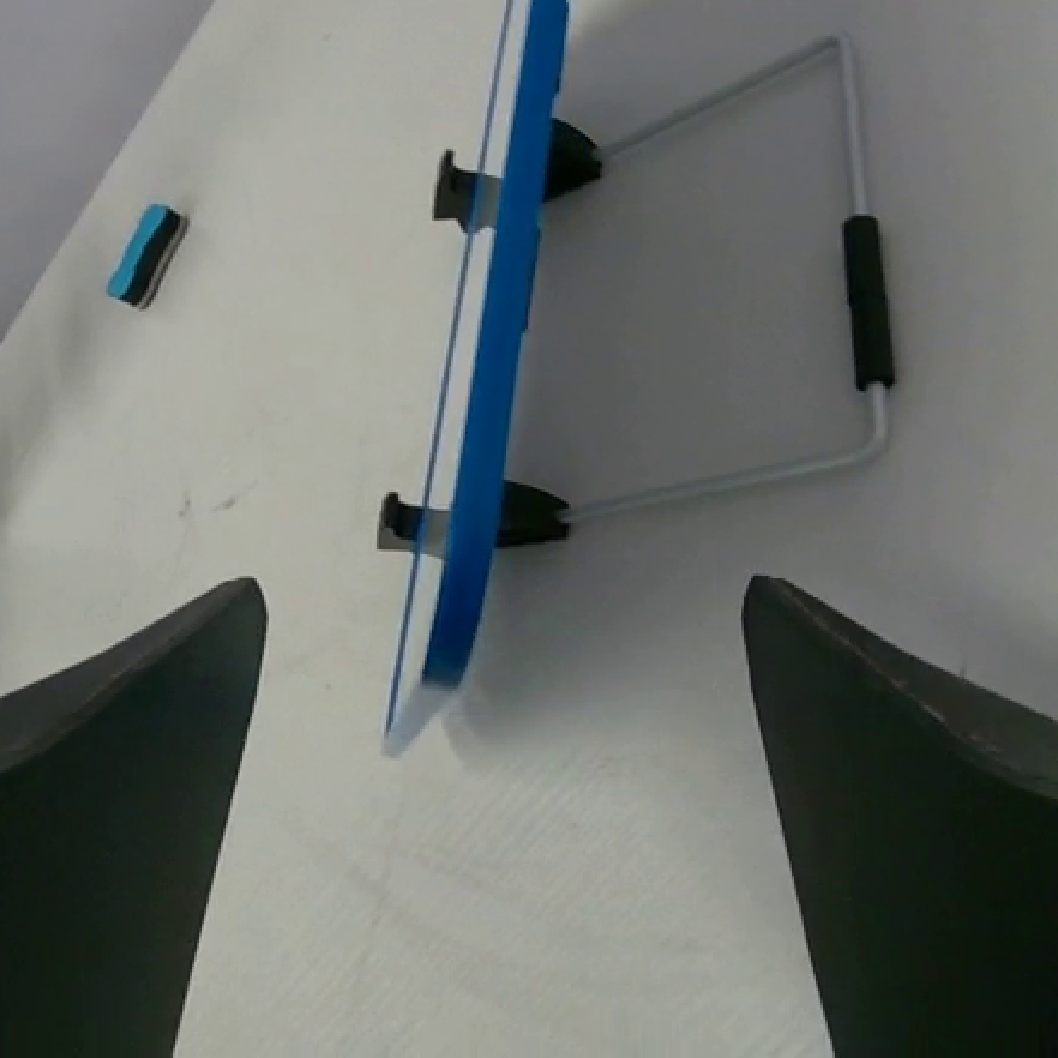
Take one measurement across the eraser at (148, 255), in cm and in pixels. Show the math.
Actual span ≈ 7.0 cm
Opposite edges: (125, 301), (172, 210)
Span in pixels = √((172 - 125)² + (301 - 210)²) = 102 px
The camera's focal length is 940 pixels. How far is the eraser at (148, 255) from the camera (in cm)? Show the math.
Depth = focal length × actual span / span in pixels = 940 × 7.0 / 102 = 64.5 cm
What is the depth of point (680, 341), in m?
0.311
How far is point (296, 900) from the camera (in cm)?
34.4
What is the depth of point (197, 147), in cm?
68.6
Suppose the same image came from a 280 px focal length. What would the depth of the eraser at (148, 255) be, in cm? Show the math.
Depth = focal length × actual span / span in pixels = 280 × 7.0 / 102 = 19.2 cm
